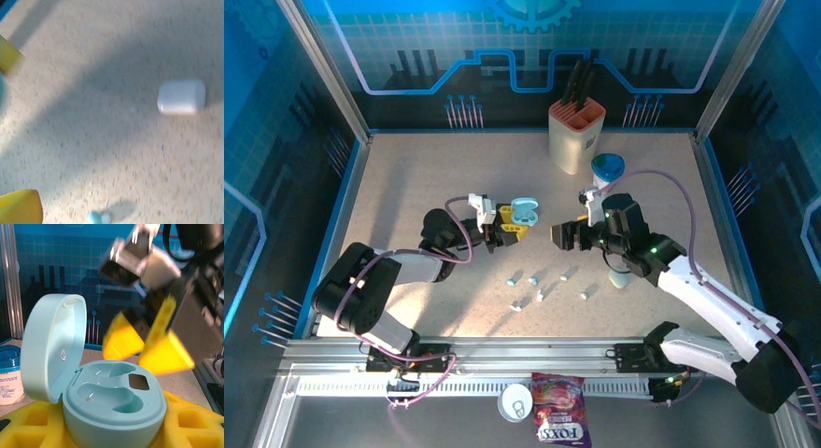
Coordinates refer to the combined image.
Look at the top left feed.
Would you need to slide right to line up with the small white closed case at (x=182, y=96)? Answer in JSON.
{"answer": true}
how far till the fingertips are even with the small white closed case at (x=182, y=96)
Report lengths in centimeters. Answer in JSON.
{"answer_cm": 23}
